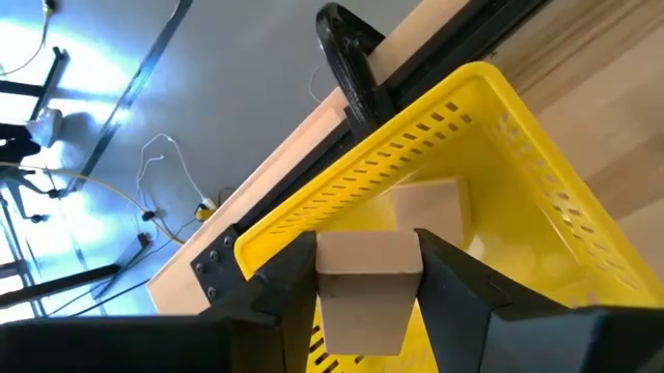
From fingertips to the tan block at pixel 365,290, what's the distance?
about 16 millimeters
